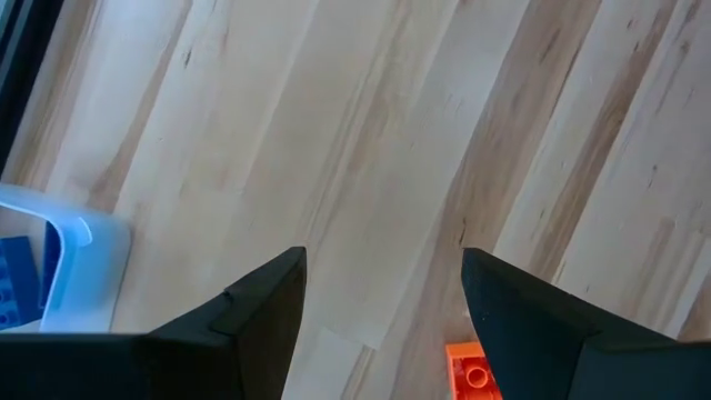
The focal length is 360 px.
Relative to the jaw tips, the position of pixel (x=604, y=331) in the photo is lower.
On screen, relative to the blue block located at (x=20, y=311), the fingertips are higher.
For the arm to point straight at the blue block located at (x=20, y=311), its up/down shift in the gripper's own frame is 10.8 cm down.
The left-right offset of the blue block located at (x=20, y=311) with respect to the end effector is 25.7 cm left.
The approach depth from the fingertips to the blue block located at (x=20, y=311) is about 12.0 cm.
